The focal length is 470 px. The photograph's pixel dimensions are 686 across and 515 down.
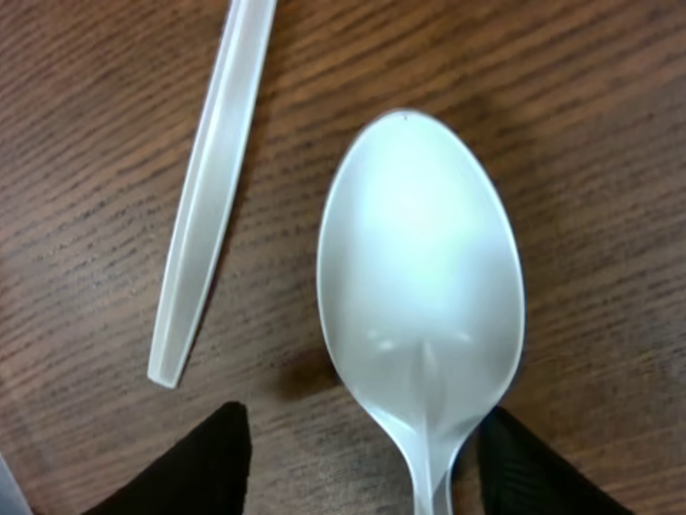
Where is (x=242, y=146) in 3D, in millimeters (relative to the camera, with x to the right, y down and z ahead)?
(-21, -23, 97)

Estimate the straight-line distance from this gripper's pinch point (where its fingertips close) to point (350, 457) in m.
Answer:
0.014

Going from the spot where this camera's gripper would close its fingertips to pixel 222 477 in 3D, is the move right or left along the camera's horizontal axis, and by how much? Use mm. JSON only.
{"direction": "left", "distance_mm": 24}

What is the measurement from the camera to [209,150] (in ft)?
0.324

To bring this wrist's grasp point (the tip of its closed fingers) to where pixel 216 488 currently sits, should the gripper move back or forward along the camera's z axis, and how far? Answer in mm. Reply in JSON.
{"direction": "back", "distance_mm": 18}

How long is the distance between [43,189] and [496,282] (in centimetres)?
10.3

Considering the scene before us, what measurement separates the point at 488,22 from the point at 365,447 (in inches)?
3.56

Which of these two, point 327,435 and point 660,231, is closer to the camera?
point 660,231

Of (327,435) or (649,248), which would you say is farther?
(327,435)

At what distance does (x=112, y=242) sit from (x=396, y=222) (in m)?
0.067

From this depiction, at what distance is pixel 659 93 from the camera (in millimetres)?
80

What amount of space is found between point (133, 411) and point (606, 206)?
0.378ft

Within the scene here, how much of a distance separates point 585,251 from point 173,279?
0.087 metres

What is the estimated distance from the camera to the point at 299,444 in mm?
107

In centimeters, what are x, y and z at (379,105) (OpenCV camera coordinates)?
(0.7, -3.0, 9.1)

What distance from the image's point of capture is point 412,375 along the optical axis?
89mm

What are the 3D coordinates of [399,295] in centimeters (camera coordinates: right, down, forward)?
(1.1, 0.7, 8.7)

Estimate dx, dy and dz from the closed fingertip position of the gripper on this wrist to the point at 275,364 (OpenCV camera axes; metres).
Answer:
(-0.019, -0.011, 0.010)

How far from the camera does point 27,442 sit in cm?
12.3

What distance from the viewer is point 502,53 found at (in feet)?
0.277

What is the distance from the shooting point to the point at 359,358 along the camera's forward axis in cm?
9.1

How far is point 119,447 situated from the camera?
118 mm

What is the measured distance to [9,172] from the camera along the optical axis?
0.111 metres

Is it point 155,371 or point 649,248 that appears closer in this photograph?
point 649,248

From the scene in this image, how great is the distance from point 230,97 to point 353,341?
5.5 cm
